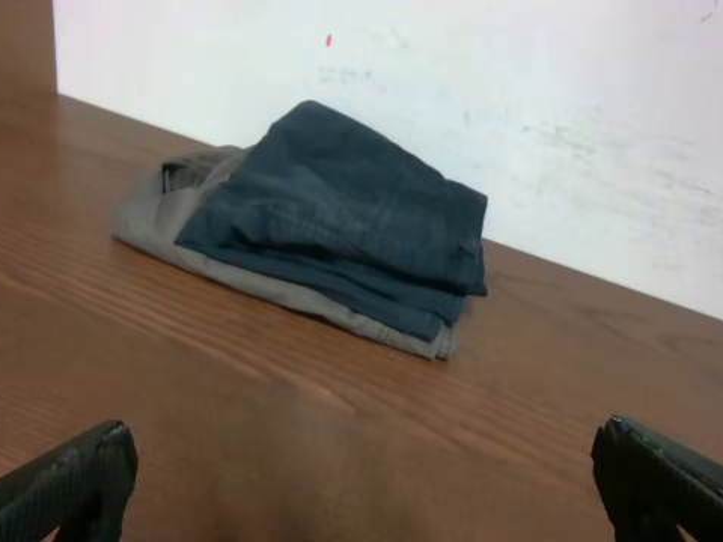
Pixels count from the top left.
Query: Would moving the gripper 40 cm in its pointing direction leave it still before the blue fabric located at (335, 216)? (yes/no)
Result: No
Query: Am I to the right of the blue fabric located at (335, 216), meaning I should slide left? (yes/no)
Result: Yes
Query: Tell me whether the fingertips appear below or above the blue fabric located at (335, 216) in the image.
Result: Below
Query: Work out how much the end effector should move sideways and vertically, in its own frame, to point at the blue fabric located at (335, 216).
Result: Left: 2.5 cm, down: 6.0 cm
